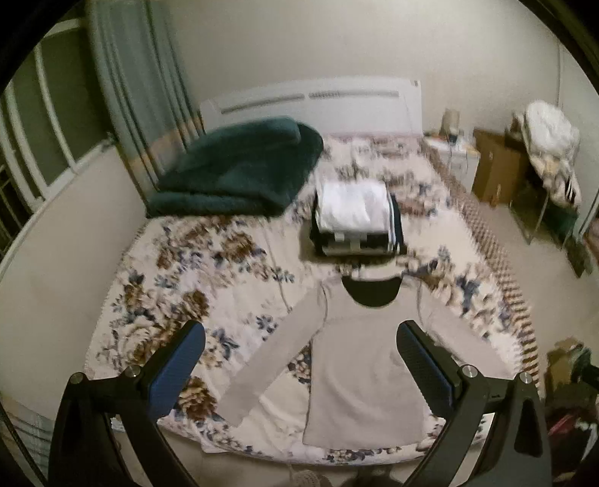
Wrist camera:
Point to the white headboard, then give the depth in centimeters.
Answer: (313, 102), 159.0 centimetres
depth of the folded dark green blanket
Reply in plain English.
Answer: 106.7 centimetres from the camera.
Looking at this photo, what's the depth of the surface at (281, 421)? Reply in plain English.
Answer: Somewhere near 45.9 centimetres.
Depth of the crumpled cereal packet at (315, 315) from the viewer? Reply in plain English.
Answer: This image doesn't seem to have a crumpled cereal packet in it.
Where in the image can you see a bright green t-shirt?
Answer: I don't see the bright green t-shirt anywhere in the frame.
